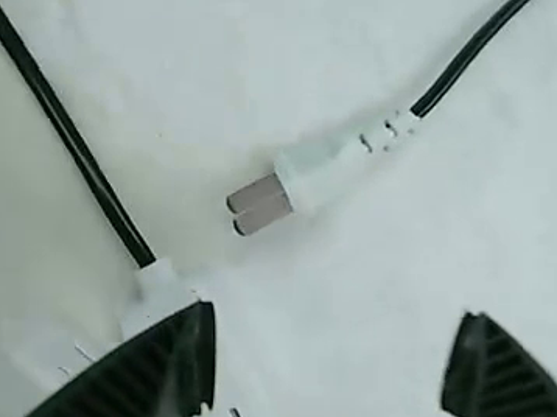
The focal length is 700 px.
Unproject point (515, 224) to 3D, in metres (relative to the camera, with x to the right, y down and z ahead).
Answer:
(0.065, 0.005, 0.195)

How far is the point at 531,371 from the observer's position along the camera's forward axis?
11.0 cm

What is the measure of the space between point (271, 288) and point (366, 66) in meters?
0.07

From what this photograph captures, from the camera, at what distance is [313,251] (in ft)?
0.66

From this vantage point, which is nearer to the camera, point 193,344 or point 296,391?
point 193,344

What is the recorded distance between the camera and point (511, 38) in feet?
0.62

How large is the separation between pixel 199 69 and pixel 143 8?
2.3cm

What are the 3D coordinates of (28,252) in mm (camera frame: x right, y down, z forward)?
(-76, 13, 211)

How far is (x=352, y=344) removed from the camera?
0.20 m

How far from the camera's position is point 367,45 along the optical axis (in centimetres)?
19.4

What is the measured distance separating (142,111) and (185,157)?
0.02 metres

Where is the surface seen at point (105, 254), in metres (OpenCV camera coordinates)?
(-0.052, 0.014, 0.208)

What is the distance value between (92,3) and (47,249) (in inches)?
2.86

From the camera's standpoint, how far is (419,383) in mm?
203

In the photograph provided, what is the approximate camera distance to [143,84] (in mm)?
201

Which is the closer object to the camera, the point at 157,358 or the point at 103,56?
the point at 157,358

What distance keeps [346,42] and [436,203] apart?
0.166 feet

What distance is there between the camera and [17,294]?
0.21m

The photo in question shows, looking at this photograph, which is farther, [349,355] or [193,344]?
[349,355]

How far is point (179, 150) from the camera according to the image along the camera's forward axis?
20.2cm

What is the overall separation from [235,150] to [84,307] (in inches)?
2.63
